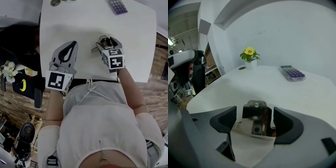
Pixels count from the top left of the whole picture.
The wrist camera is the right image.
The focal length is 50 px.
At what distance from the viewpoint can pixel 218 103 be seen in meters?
0.17

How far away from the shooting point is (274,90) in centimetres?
16.6

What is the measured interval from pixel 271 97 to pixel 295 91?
0.310 feet

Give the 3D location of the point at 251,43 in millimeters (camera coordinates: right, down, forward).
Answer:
(-12, -418, 431)

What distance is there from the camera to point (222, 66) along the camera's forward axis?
2.309 ft

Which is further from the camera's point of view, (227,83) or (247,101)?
(227,83)

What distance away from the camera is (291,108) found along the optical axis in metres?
0.10

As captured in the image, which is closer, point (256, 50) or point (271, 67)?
point (271, 67)

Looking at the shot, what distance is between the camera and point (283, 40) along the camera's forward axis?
0.852ft

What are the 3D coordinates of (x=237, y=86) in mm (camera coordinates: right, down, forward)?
(-69, 12, 230)

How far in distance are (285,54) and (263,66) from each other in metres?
0.21

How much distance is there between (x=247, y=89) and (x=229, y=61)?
2.495 ft

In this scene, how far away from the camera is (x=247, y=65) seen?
0.34 m

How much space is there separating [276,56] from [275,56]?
12mm

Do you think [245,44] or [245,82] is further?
[245,44]

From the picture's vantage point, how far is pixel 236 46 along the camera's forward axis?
1.852ft

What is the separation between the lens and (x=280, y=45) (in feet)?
0.98
